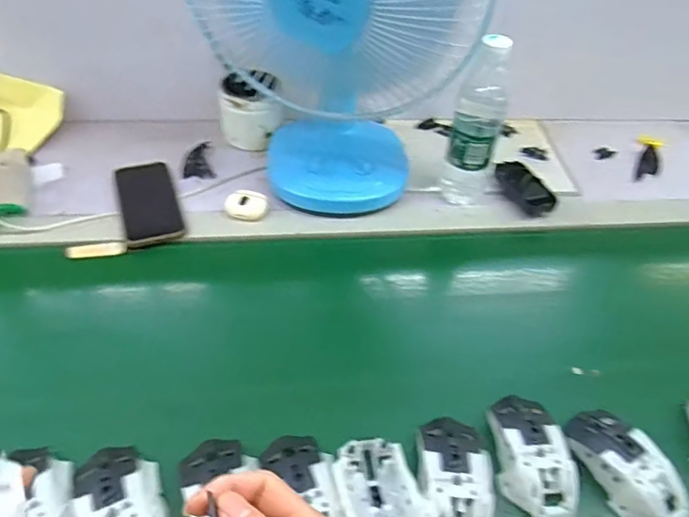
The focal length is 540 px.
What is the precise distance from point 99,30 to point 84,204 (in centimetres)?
23.5

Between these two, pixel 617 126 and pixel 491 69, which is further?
pixel 617 126

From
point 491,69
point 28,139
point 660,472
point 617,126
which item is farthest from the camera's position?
point 617,126

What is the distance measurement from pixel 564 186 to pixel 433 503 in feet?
1.784

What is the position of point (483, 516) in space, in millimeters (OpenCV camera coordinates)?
(115, 213, 441)

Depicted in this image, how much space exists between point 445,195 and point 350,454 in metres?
0.430

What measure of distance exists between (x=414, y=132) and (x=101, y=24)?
0.497 metres

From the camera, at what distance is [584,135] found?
90.6cm

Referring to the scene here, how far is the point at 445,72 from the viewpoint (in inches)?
23.75

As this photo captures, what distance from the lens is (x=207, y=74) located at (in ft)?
2.776

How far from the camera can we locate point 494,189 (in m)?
0.765

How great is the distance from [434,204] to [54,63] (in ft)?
1.788

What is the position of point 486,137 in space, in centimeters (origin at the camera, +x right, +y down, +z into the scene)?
(18.3, -15.5, 68.8)

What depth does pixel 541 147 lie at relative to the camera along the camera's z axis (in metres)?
0.871

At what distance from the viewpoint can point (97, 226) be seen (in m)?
0.691

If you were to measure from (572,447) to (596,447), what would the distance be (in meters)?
0.021

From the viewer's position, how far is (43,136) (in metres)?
0.835

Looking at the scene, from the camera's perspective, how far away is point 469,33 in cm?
55.6

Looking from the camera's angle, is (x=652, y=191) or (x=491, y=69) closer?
(x=491, y=69)

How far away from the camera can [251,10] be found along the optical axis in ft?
1.985

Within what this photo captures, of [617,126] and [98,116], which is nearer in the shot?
[98,116]

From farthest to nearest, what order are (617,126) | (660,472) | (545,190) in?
1. (617,126)
2. (545,190)
3. (660,472)

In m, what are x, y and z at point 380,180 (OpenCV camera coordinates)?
(0.048, -0.103, 0.711)
